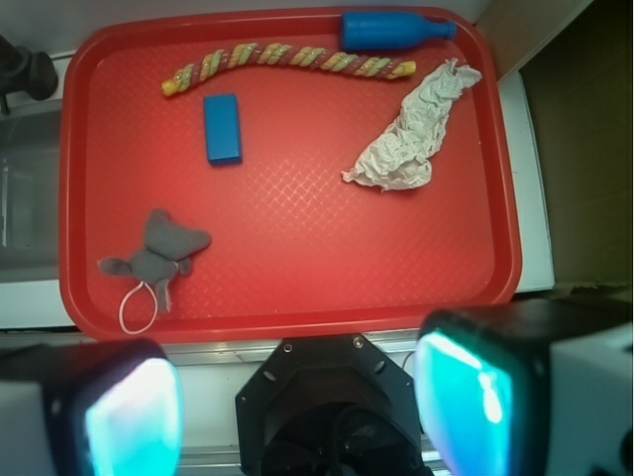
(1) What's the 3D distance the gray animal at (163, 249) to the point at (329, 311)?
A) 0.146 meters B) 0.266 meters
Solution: A
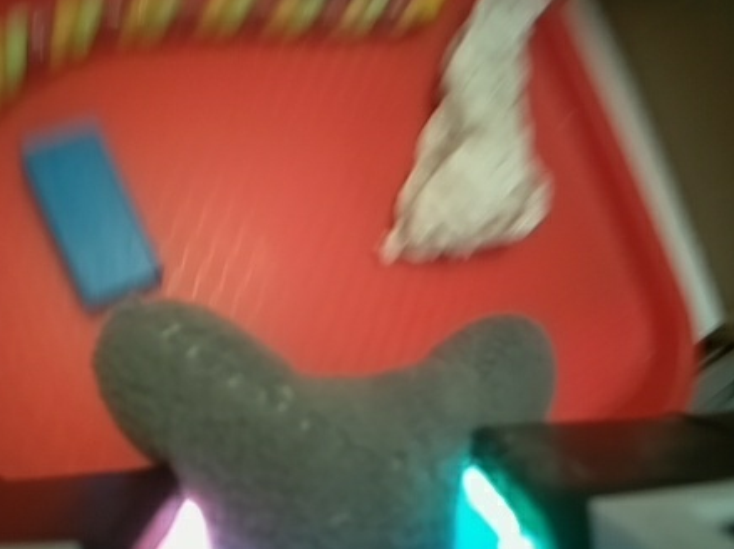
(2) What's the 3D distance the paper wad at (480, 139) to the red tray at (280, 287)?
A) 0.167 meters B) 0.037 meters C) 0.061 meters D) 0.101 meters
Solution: D
